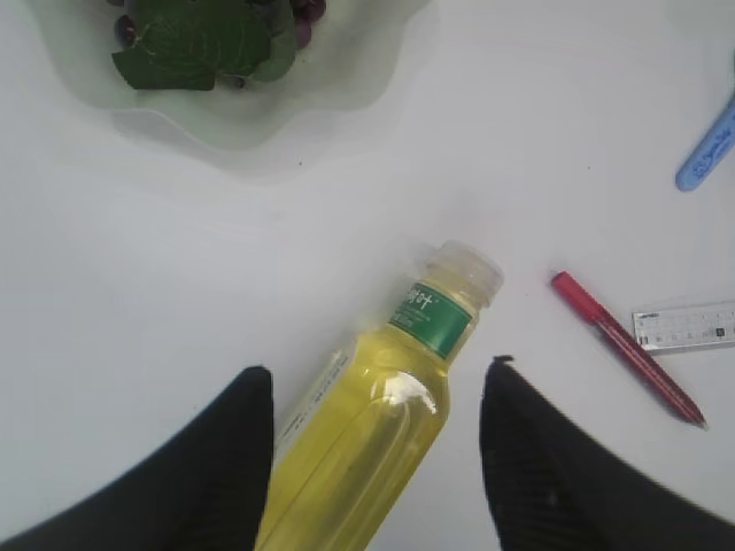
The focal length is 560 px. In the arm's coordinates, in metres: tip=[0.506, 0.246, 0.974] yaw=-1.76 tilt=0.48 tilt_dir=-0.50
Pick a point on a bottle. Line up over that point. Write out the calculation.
Bottle: at (350, 448)
Spot straight below the gripper: (314, 341)
Gap right in the picture ≈ 0.015 m
Gap up in the picture ≈ -0.048 m
Picture right, in the arm's axes = (cos(yaw), sin(yaw)) = (cos(-1.76), sin(-1.76)) = (-0.188, -0.982)
Picture up, in the arm's axes = (-sin(yaw), cos(yaw)) = (0.982, -0.188)
Move = gap right × picture right + gap up × picture up = 0.015 × (-0.188, -0.982) + (-0.048) × (0.982, -0.188) = (-0.050, -0.006) m
New position = tip + move = (0.506, 0.246) + (-0.050, -0.006) = (0.456, 0.240) m
Length of the move = √((-0.050)² + (-0.006)²) = 0.050 m
Lined up before the move (within 0.02 m)? 0.050 ≥ 0.02, so no
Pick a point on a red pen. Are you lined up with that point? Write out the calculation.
Red pen: at (639, 361)
Spot straight below the gripper: (314, 341)
Gap right in the picture ≈ 0.198 m
Gap up in the picture ≈ -0.010 m
Picture right, in the arm's axes = (cos(yaw), sin(yaw)) = (cos(-1.76), sin(-1.76)) = (-0.188, -0.982)
Picture up, in the arm's axes = (-sin(yaw), cos(yaw)) = (0.982, -0.188)
Move = gap right × picture right + gap up × picture up = 0.198 × (-0.188, -0.982) + (-0.010) × (0.982, -0.188) = (-0.047, -0.193) m
New position = tip + move = (0.506, 0.246) + (-0.047, -0.193) = (0.459, 0.053) m
Length of the move = √((-0.047)² + (-0.193)²) = 0.199 m
Lined up (within 0.02 m)? 0.199 ≥ 0.02, so no
